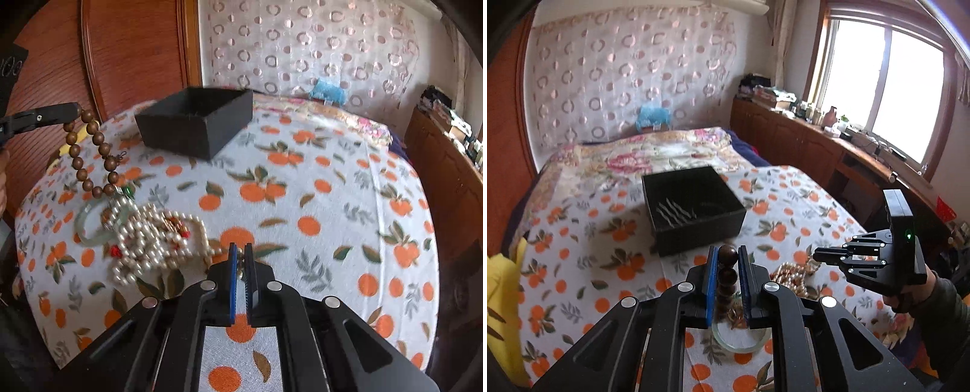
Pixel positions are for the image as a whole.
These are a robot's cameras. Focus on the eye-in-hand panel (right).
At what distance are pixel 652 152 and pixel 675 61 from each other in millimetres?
1218

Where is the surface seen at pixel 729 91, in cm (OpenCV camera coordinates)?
(1.7, -137.7, 196.3)

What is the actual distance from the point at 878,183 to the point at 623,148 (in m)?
1.782

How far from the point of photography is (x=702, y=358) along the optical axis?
147 millimetres

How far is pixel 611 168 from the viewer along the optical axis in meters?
0.883

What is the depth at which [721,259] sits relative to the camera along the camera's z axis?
0.119 m

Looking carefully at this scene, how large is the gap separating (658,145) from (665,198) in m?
1.014

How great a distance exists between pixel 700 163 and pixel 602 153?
0.685 meters

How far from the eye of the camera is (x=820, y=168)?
132.2 centimetres

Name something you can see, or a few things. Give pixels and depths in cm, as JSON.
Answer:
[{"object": "black box", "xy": [695, 208], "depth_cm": 30.7}]

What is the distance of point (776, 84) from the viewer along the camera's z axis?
1.764m

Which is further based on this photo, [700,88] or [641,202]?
[700,88]

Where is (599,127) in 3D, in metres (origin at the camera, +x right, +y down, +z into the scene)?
(-1.347, -0.820, 1.468)

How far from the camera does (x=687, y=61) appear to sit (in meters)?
1.491

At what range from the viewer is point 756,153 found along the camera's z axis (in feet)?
4.318

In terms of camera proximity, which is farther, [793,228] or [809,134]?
[809,134]

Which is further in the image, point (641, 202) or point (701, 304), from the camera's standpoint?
point (641, 202)

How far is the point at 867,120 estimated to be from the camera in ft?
4.031
